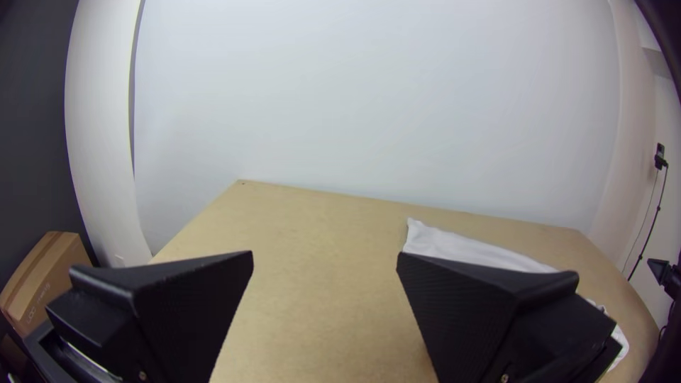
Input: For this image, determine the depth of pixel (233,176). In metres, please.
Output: Approximately 0.598 m.
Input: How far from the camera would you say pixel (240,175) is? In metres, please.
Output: Approximately 0.597 m.
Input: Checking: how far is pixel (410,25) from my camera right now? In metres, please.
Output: Approximately 0.443 m.
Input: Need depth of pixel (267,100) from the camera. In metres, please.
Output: Approximately 0.529 m.
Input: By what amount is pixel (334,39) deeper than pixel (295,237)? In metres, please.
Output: Approximately 0.073 m.
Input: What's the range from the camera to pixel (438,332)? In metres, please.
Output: Approximately 0.069 m.
